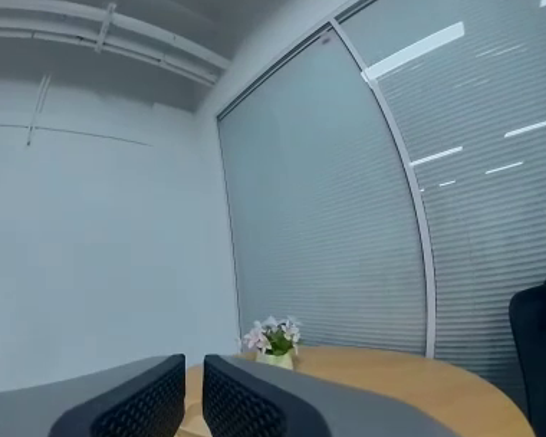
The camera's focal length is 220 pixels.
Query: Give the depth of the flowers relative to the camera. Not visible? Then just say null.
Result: approximately 0.650 m
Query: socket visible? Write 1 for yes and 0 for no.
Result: 0
